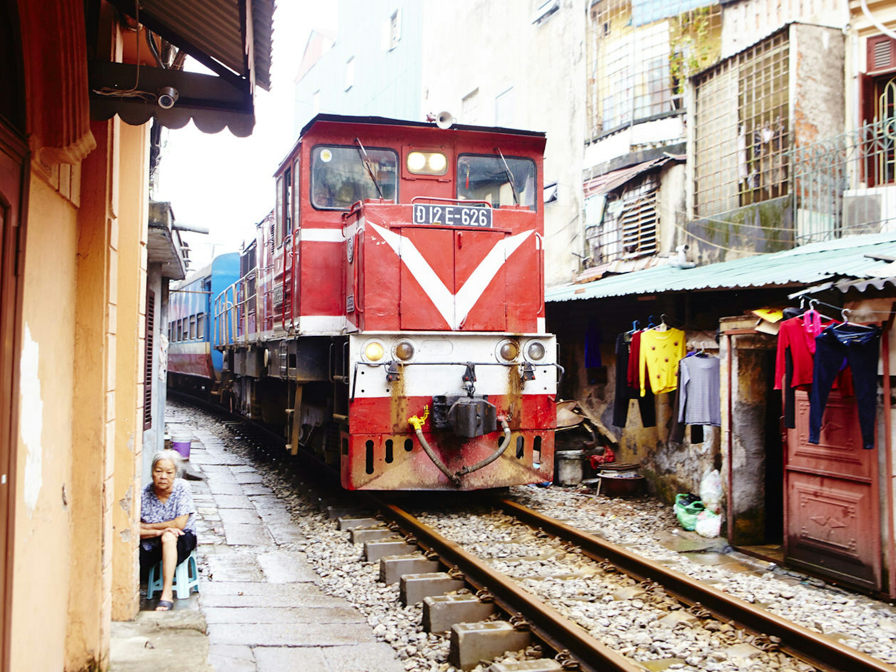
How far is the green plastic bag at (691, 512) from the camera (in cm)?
789.1
